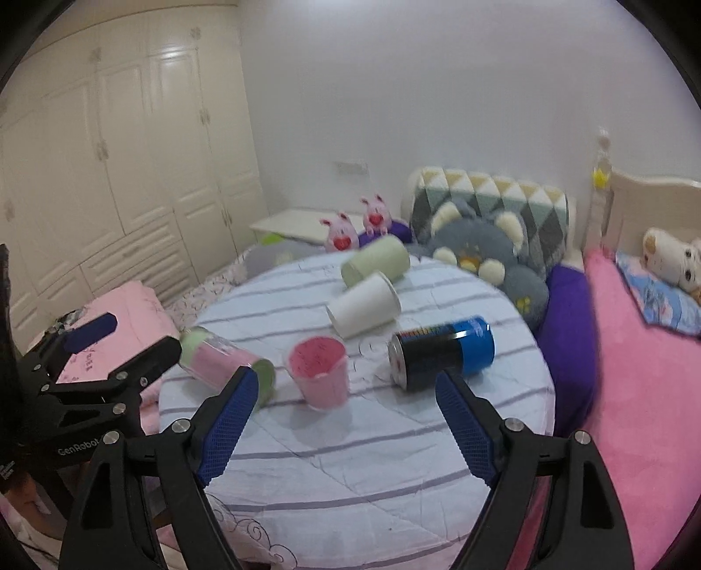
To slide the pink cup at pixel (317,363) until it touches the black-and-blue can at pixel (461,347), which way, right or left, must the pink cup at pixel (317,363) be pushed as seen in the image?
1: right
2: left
1
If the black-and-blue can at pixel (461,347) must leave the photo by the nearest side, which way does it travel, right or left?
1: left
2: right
2
